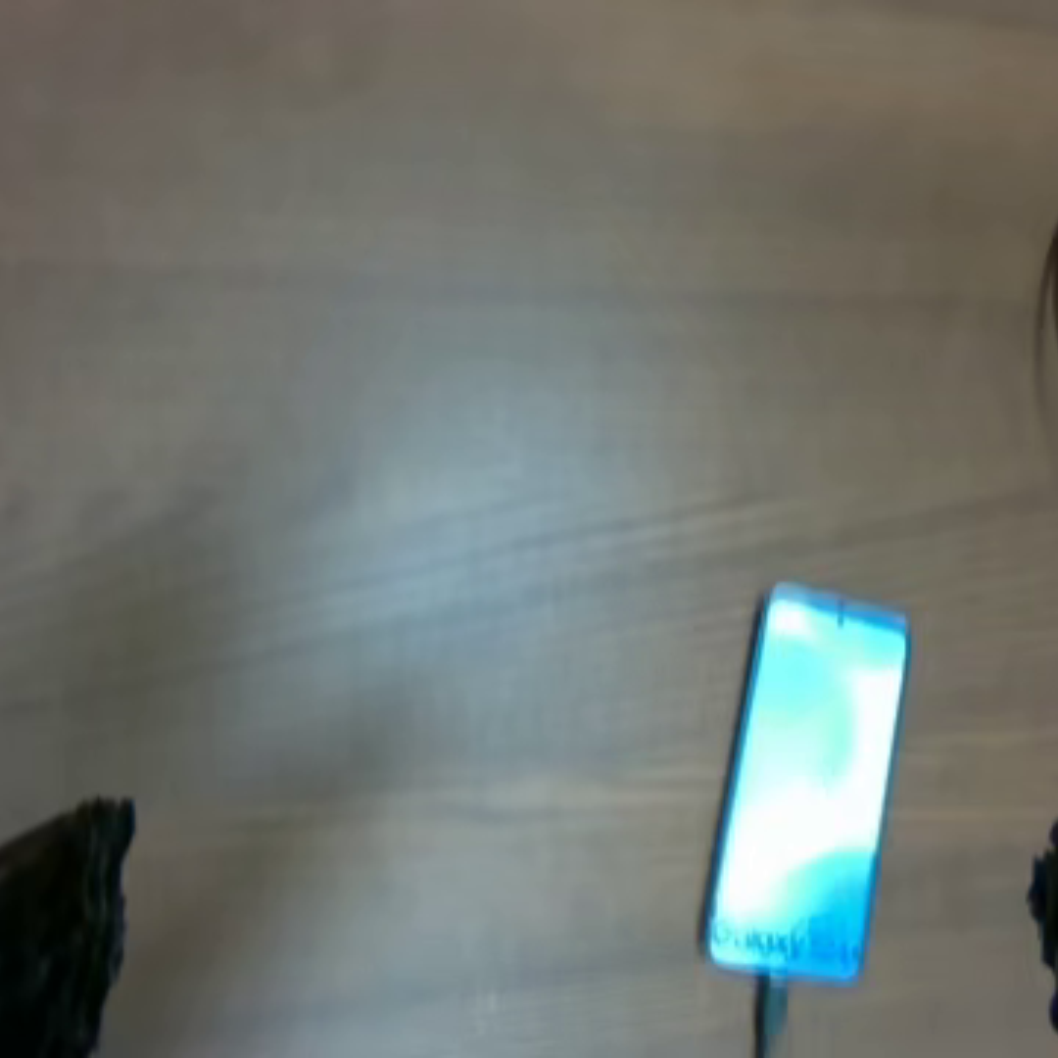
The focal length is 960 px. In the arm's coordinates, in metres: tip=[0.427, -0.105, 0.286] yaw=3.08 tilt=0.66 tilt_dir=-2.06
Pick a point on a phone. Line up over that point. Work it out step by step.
Phone: at (830, 659)
Going straight down, the gripper lands at: (362, 714)
Error right in the picture: about 0.201 m
Error up in the picture: about 0.023 m
Picture right, in the arm's axes = (cos(yaw), sin(yaw)) = (cos(3.08), sin(3.08)) = (-0.998, 0.062)
Picture up, in the arm's axes = (-sin(yaw), cos(yaw)) = (-0.062, -0.998)
Move = error right * picture right + error up * picture up = 0.201 * (-0.998, 0.062) + 0.023 * (-0.062, -0.998) = (-0.202, -0.010) m
Goal = tip + move = (0.427, -0.105) + (-0.202, -0.010) = (0.225, -0.115) m
Length of the move = sqrt((-0.202)^2 + (-0.010)^2) = 0.202 m
Lined up before moving (within 0.02 m)? 0.202 >= 0.02, so no
